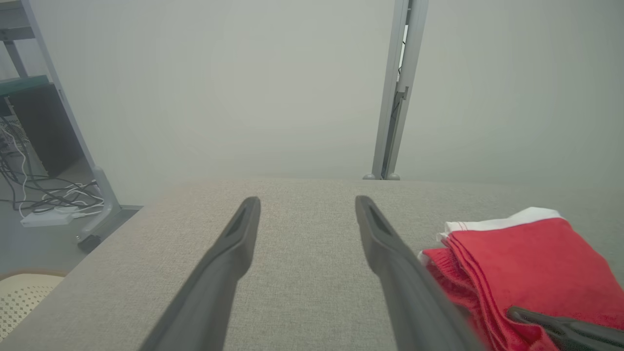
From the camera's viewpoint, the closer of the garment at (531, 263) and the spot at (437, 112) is the garment at (531, 263).
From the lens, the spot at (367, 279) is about 25.4 cm away.
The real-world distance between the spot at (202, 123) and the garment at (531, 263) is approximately 79.0 cm.
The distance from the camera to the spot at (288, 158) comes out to 76.6 cm.
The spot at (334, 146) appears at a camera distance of 73.1 cm.
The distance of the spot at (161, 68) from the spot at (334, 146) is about 53.8 cm.
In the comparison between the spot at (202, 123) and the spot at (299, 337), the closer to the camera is the spot at (299, 337).
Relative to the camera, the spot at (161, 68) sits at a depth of 65.7 cm.
